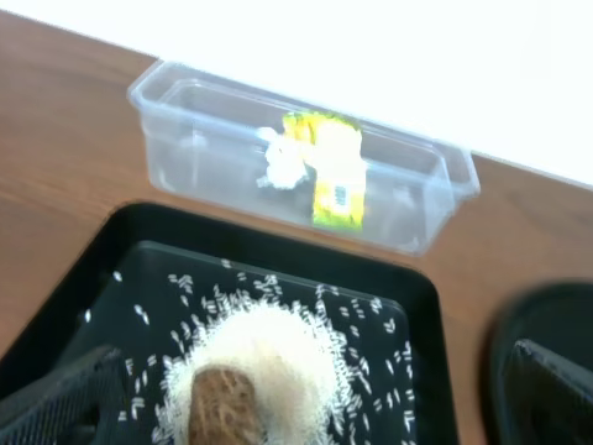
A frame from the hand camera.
Which is further off, the spot at pixel x=497, y=234 or the spot at pixel x=370, y=198? Answer in a sentence.
Depth comparison of the spot at pixel x=497, y=234 and the spot at pixel x=370, y=198: the farther is the spot at pixel x=497, y=234.

Please report the distance between the lens and the spot at pixel x=138, y=223. No need to be exact. Answer in a sentence.
As far as I can tell, the spot at pixel x=138, y=223 is 34 cm from the camera.

What's the depth of the spot at pixel x=588, y=313 in this frame? No need to be exact. Answer in a sentence.
In camera coordinates, the spot at pixel x=588, y=313 has a depth of 40 cm.

Tell me the distance from the camera to the spot at pixel x=387, y=326. No need to be exact. Answer in a sentence.
The spot at pixel x=387, y=326 is at a depth of 34 cm.

how far between the spot at pixel x=138, y=223 and the spot at pixel x=482, y=406
No need to be exact. Answer in a sentence.
The distance from the spot at pixel x=138, y=223 to the spot at pixel x=482, y=406 is 31 cm.

